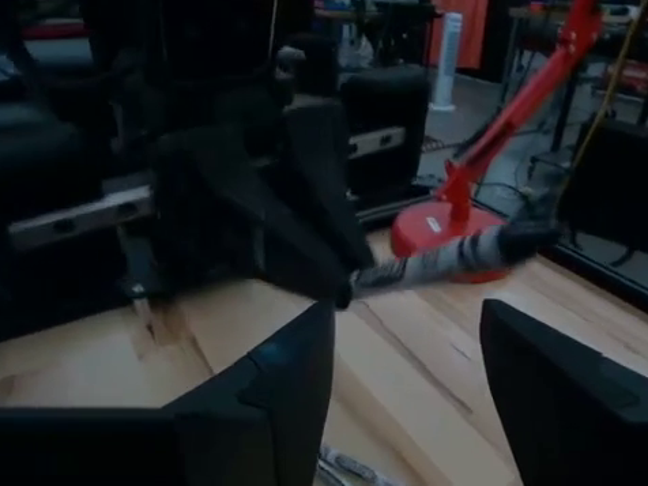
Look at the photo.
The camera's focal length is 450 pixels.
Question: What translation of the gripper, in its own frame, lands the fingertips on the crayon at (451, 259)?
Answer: right by 0.7 centimetres / up by 1.9 centimetres / back by 0.9 centimetres

